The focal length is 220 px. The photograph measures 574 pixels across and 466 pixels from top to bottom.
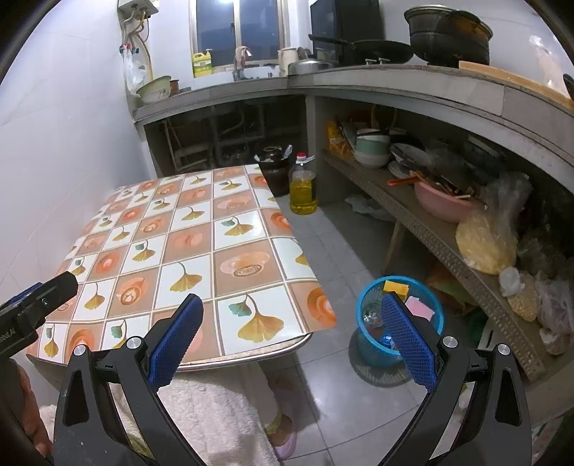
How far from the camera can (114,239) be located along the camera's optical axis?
0.39m

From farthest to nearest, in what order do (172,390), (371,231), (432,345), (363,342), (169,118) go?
1. (169,118)
2. (371,231)
3. (363,342)
4. (172,390)
5. (432,345)

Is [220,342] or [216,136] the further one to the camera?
[216,136]

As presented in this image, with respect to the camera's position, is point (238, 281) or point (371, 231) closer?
point (238, 281)

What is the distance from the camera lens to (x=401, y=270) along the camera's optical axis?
2.747 ft

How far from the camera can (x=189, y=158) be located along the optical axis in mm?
1540

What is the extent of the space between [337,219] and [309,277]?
36.76 inches

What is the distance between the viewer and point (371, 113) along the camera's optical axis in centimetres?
101.0

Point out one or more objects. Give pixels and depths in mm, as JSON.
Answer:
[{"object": "blue basket", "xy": [373, 292], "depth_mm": 584}]

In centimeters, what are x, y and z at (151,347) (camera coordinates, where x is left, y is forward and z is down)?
(5.3, 6.2, 4.2)

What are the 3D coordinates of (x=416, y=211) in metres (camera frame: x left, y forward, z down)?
(-0.369, 0.592, -0.073)

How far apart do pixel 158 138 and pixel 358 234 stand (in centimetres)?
140.0

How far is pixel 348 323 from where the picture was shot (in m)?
0.71

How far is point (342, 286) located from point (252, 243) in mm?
587

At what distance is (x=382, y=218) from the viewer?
1.13 metres

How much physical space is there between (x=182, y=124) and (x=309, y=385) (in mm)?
1736

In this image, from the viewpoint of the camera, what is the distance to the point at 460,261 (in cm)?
42.9

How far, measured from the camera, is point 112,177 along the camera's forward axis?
690 mm
